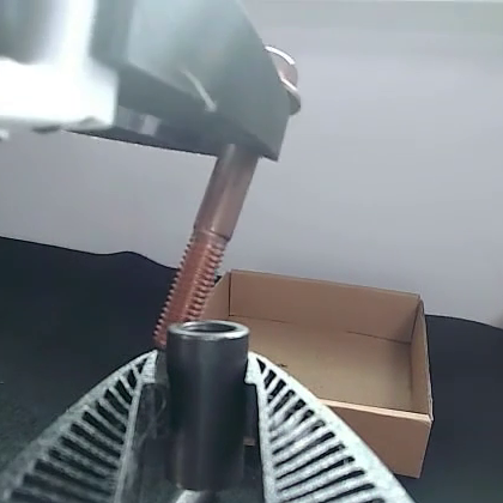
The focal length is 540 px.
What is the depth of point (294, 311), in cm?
44.9
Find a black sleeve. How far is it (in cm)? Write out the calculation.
Position in the image: (204, 414)
Endpoints: (169, 405), (246, 405)
Size in pixels = 246 - 169 = 77 px
Real size ≈ 1.7 cm
Distance = focal length * real size / size in pixels = 540 * 1.7 / 77 = 11.9 cm
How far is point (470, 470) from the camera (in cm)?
31.8
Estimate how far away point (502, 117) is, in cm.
39.6
